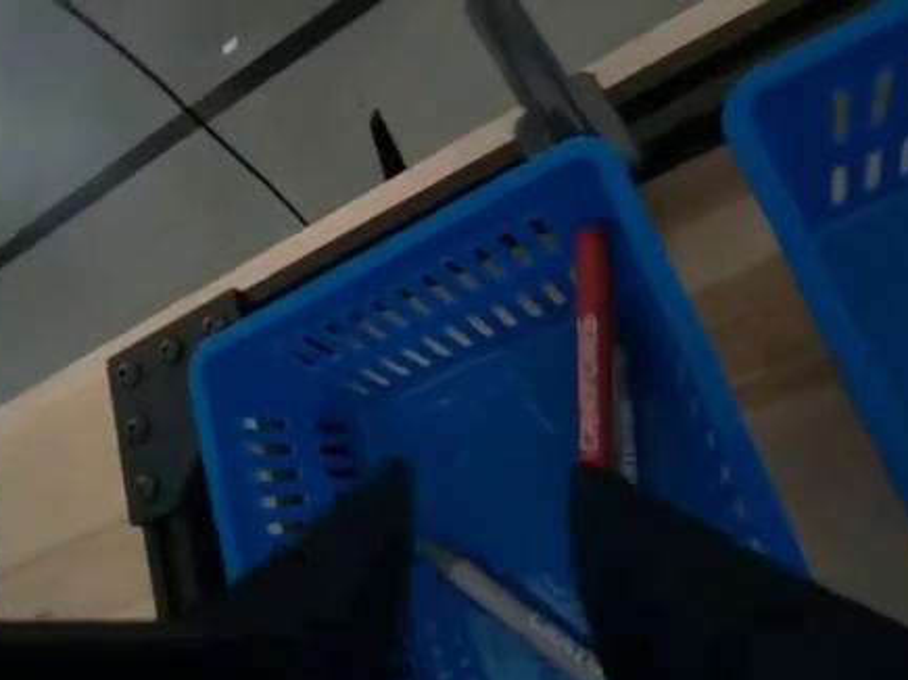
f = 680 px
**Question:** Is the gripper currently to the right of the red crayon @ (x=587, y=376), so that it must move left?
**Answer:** No.

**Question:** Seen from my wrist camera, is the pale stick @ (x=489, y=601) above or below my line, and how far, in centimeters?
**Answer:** Down by 5.8 cm.

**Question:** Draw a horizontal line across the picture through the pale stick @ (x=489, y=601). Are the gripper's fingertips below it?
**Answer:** No.

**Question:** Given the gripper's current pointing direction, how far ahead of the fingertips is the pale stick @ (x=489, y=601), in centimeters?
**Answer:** Roughly 4.9 cm.

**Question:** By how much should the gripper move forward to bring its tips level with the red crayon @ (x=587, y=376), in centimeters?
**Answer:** Roughly 3.6 cm.

